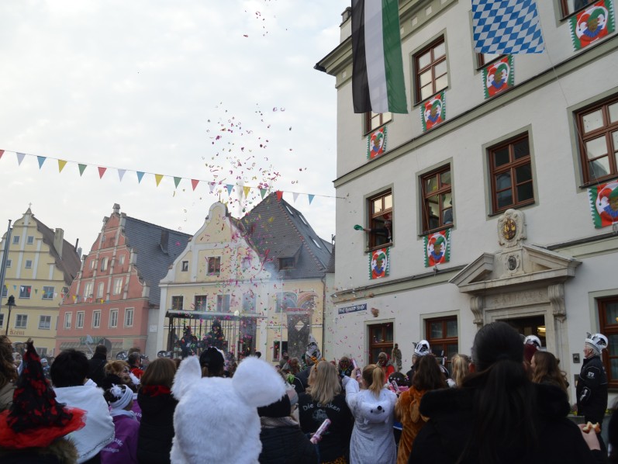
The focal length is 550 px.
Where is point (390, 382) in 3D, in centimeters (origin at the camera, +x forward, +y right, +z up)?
(911, 136, -251)

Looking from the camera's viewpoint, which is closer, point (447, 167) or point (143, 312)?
point (447, 167)

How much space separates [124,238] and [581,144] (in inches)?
1832

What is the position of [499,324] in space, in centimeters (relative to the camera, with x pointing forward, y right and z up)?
(247, 87, -42)

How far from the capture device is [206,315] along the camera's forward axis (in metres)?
22.9

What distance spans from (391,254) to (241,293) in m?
27.1

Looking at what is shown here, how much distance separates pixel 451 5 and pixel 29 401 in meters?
14.0

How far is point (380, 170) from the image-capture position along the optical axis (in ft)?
52.2

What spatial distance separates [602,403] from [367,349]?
9264 millimetres

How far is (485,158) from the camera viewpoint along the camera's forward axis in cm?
1242

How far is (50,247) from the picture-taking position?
58.1 meters

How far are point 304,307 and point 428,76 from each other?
27126 millimetres

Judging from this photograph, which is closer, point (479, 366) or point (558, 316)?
point (479, 366)

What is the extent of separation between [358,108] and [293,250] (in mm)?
28906

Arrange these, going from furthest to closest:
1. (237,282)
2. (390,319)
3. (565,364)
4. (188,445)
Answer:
(237,282)
(390,319)
(565,364)
(188,445)

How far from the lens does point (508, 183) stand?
11.9 m

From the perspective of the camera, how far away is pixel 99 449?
446cm

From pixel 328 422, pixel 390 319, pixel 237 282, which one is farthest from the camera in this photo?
pixel 237 282

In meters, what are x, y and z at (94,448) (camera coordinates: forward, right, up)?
(4.45, -1.73, -1.75)

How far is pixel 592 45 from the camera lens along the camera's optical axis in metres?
10.4

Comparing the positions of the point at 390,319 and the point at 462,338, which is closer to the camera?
the point at 462,338

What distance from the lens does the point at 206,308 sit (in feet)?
139

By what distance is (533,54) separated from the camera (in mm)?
11581
